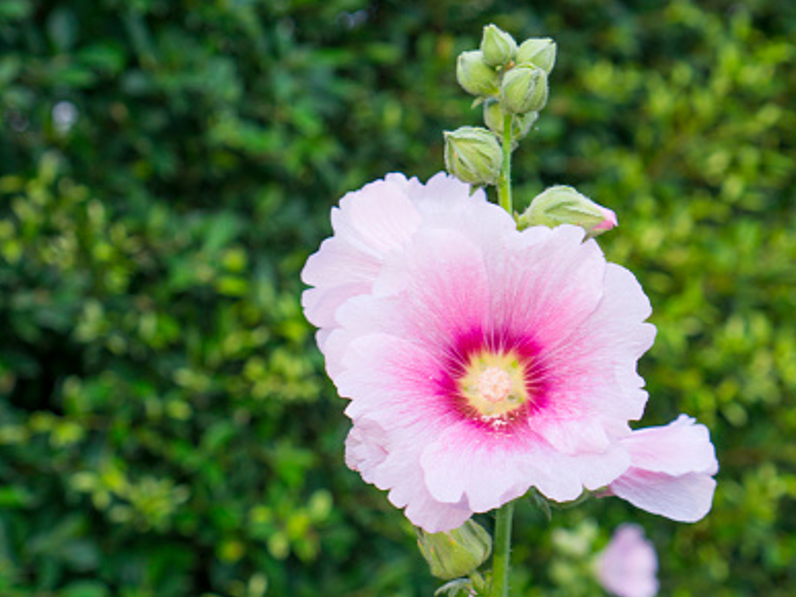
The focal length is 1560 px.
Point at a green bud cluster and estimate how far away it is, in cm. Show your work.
Pixel: (500, 99)
Edge pixels: (465, 182), (527, 40)
Span in pixels = √((527 - 465)² + (182 - 40)²) = 155 px
True span ≈ 4.4 cm
Depth = focal length × true span / span in pixels = 1560 × 4.4 / 155 = 44.3 cm
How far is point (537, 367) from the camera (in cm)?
42.3
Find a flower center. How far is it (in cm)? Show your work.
Pixel: (494, 388)
Edge pixels: (492, 353), (496, 425)
Span in pixels = √((496 - 492)² + (425 - 353)²) = 72 px
True span ≈ 1.9 cm
Depth = focal length × true span / span in pixels = 1560 × 1.9 / 72 = 41.2 cm
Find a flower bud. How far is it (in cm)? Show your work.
Pixel: (568, 211)
Edge pixels: (529, 206), (616, 217)
Span in pixels = √((616 - 529)² + (217 - 206)²) = 88 px
True span ≈ 2.4 cm
Depth = focal length × true span / span in pixels = 1560 × 2.4 / 88 = 42.5 cm
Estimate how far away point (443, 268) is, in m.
0.40
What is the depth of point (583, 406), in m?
0.40
